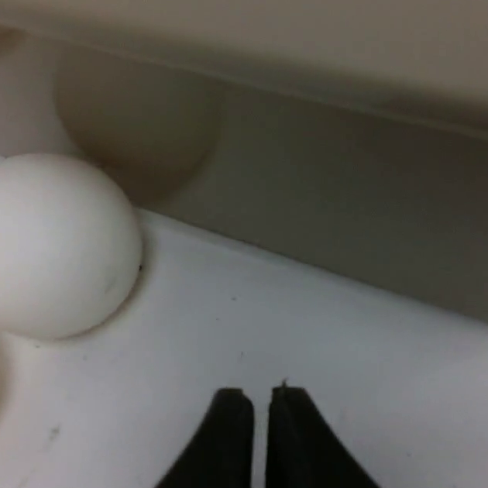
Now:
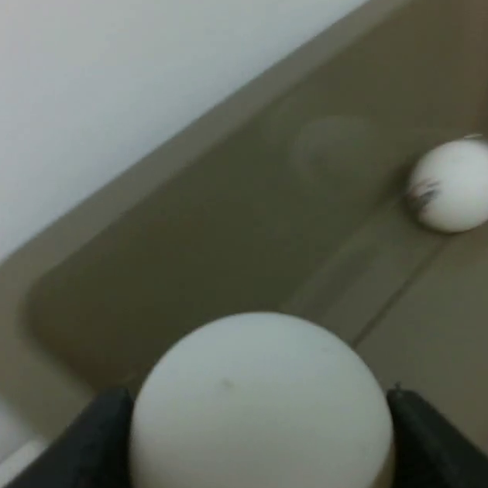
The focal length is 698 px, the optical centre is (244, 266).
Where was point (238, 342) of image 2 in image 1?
moved
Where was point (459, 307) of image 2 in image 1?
out of view
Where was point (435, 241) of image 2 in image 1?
out of view
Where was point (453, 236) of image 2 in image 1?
out of view
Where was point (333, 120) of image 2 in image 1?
out of view
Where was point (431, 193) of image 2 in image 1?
out of view
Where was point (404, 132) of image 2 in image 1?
out of view
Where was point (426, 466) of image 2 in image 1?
on the gripper
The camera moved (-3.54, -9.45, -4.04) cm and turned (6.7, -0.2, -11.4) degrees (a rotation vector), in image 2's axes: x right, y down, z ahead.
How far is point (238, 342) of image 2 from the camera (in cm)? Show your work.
Same point in image 1: it moved, so can't triangulate
Depth ≈ 10.6 cm
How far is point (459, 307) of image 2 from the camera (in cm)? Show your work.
Same point in image 1: out of view, so can't triangulate
Depth ≈ 29.8 cm
